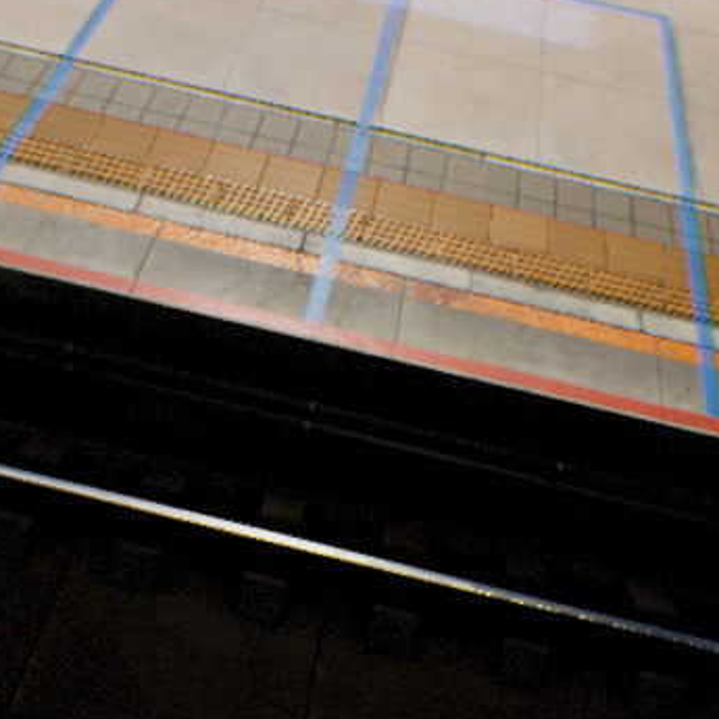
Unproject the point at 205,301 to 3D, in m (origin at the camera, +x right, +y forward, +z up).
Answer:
(-1.17, 4.96, 0.43)

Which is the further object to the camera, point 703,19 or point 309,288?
point 703,19

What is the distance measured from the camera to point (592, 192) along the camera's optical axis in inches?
256

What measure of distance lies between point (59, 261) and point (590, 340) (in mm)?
4128

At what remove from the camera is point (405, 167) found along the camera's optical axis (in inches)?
246

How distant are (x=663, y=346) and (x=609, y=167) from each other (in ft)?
6.77

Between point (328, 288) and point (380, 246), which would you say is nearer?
point (328, 288)

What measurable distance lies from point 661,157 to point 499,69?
1.85m

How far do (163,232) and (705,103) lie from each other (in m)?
5.86

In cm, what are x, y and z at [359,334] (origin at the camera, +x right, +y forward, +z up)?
(-2, 505, 17)

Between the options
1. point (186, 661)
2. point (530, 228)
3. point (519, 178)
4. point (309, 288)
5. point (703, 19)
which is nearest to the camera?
point (186, 661)

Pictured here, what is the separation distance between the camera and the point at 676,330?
5646 millimetres

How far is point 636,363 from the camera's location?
5377 mm

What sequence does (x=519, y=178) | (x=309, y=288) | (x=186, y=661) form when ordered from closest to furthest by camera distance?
(x=186, y=661), (x=309, y=288), (x=519, y=178)

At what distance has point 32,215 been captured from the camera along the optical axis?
16.9 ft

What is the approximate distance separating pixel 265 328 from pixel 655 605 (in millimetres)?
3751

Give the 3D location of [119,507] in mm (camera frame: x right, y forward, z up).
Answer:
(-1823, 4802, -1121)

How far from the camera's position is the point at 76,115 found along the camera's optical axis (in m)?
5.90

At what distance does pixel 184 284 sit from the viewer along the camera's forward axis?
5.03 meters

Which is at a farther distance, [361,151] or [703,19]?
[703,19]

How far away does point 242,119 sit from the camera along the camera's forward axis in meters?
6.26

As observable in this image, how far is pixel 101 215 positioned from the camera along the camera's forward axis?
5.28 metres

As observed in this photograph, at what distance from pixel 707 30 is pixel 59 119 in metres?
7.36
